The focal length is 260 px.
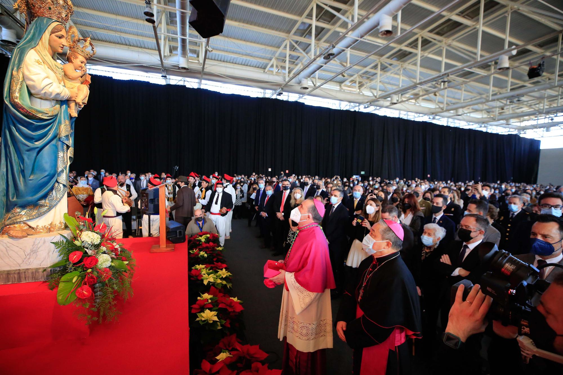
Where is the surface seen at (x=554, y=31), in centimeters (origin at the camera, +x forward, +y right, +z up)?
(878, 935, 535)

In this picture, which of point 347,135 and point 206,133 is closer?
point 206,133

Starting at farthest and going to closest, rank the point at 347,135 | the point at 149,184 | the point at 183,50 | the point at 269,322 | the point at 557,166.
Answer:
the point at 557,166 > the point at 347,135 > the point at 183,50 > the point at 149,184 > the point at 269,322

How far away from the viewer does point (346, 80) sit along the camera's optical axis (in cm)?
1480

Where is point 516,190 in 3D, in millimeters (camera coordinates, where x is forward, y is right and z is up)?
(12375, 11358, -122)

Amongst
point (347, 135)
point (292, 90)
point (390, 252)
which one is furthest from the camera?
point (347, 135)

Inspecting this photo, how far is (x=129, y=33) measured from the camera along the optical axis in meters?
10.2

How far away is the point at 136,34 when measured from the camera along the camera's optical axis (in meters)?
10.4

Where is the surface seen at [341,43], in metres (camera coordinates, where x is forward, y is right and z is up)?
(7.34, 1.70, 4.12)

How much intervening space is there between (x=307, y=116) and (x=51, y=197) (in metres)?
15.9

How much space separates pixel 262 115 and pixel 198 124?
12.6ft

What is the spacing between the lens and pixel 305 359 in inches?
82.4

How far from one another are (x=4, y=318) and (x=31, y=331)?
0.19 m

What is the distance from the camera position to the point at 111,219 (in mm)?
4750

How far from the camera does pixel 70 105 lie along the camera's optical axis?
246 centimetres

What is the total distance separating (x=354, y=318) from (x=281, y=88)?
12.0 meters

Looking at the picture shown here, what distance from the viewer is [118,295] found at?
217cm

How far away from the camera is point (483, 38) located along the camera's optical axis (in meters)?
9.71

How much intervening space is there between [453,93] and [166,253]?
20.1 meters

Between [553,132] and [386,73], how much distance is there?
22213mm

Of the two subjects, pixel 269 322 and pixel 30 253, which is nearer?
pixel 30 253

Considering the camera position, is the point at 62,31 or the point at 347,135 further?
the point at 347,135

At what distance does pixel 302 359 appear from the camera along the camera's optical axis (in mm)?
2100
